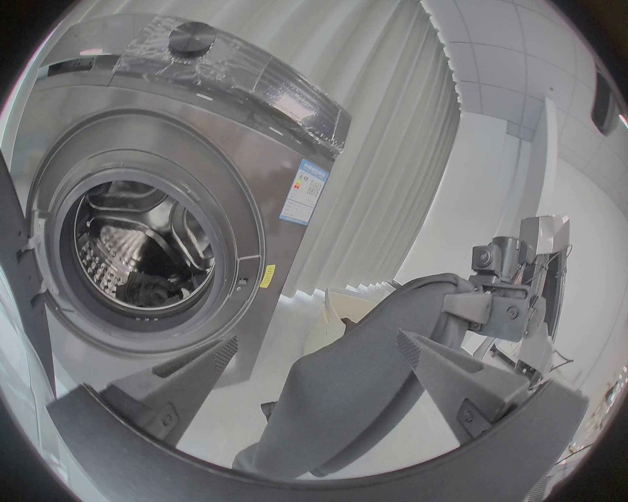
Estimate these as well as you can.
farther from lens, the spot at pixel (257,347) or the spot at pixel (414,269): the spot at pixel (414,269)
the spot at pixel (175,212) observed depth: 15 in
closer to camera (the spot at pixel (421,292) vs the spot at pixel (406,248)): the spot at pixel (421,292)
